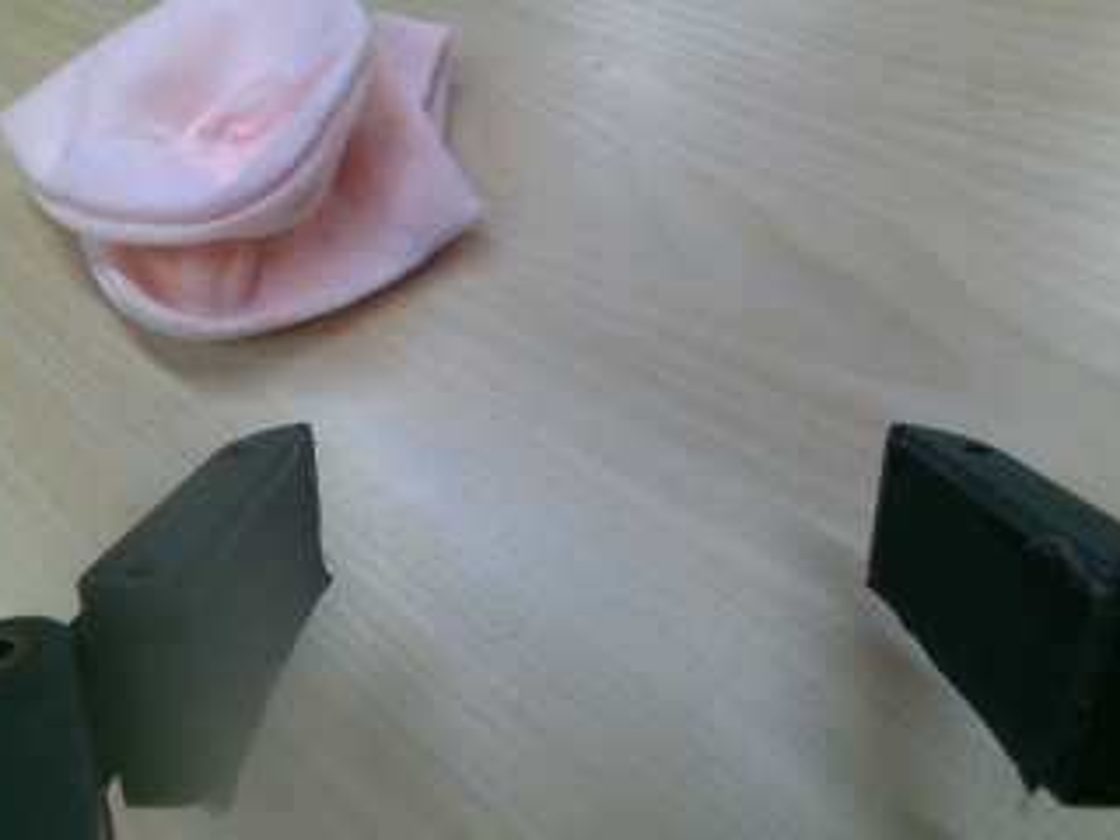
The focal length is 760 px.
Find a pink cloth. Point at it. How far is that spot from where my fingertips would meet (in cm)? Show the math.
Where the fingertips would meet: at (590, 478), depth: about 11.2 cm
Pink cloth: at (225, 145), depth: about 16.5 cm
Ahead = object depth - fingertip depth = 16.5 - 11.2 = 5.3 cm
Right of the fingertips: about -7.5 cm
Down from the fingertips: about -6.9 cm
Distance = sqrt(ahead^2 + right^2 + down^2) = sqrt(5.3^2 + (-7.5)^2 + (-6.9)^2) = 11.5 cm
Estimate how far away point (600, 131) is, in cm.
17.2
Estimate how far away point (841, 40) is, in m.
0.179
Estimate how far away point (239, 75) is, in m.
0.169
